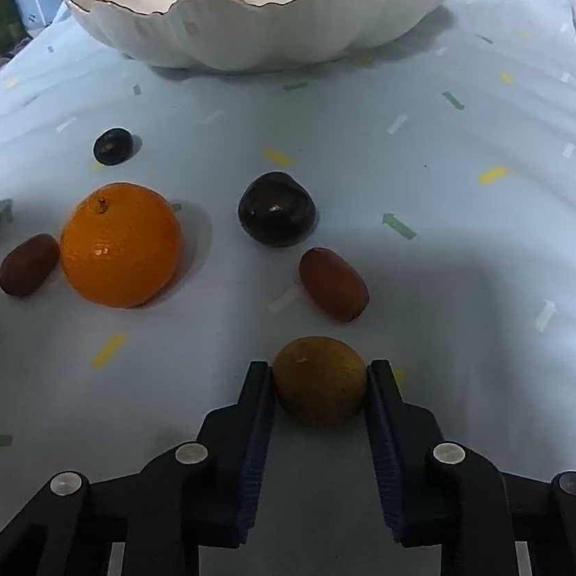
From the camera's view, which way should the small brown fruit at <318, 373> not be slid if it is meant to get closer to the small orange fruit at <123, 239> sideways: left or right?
Right.
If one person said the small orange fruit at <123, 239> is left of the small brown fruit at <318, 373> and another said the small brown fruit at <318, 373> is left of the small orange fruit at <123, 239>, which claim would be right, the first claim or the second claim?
The first claim.
